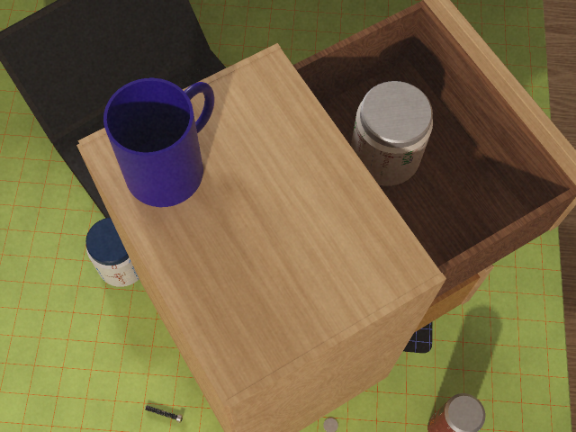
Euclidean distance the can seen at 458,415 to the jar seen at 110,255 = 0.527 m
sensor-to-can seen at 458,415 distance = 1.031 m
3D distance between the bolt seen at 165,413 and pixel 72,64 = 0.570 m
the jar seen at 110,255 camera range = 1.143 m
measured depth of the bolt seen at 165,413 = 1.148 m
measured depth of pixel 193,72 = 1.376 m
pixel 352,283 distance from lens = 0.776 m
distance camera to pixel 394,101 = 0.897 m
